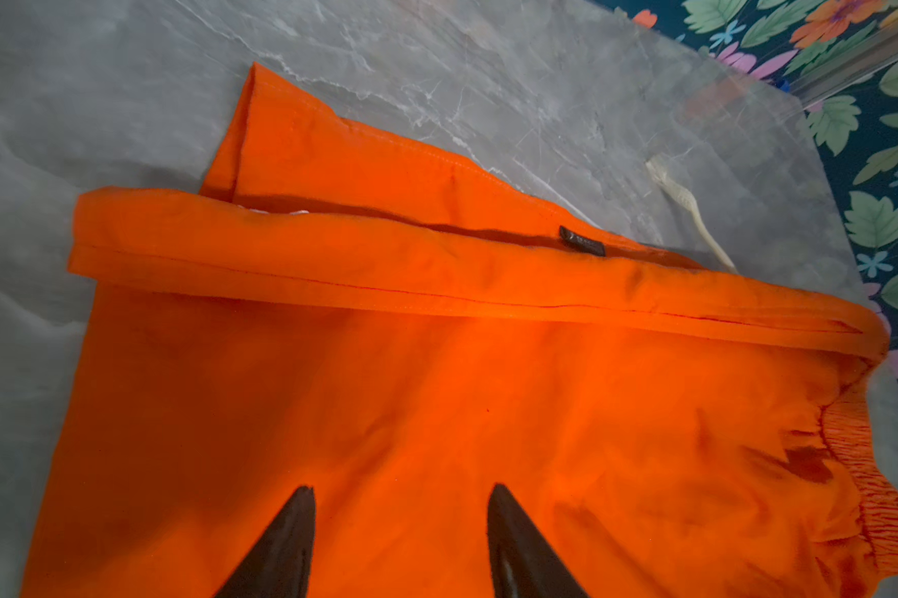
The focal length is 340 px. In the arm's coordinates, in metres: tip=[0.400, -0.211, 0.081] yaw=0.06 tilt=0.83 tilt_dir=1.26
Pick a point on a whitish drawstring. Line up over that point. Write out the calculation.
Whitish drawstring: pixel (689, 204)
Spot straight below the gripper: (347, 476)
Offset right in the image ≈ 0.308 m
Offset up in the image ≈ 0.198 m
Image right, in the arm's axes = (cos(yaw), sin(yaw)) = (cos(0.06), sin(0.06)) = (0.998, 0.060)
Image up, in the arm's axes = (-sin(yaw), cos(yaw)) = (-0.060, 0.998)
Move = offset right * image right + offset up * image up = 0.308 * (0.998, 0.060) + 0.198 * (-0.060, 0.998) = (0.296, 0.216) m
New position = tip + move = (0.400, -0.211) + (0.296, 0.216) = (0.696, 0.005) m
Distance to move = sqrt(0.296^2 + 0.216^2) = 0.366 m
Lined up before the move (within 0.02 m)? 0.366 >= 0.02, so no
